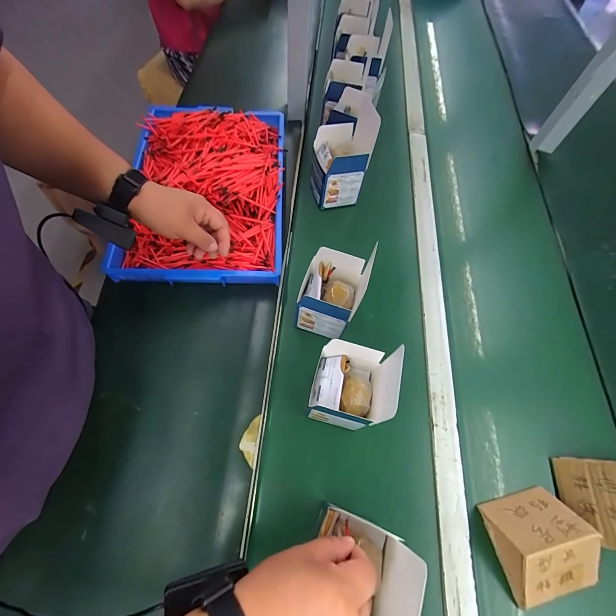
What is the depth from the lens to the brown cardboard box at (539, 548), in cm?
39.5
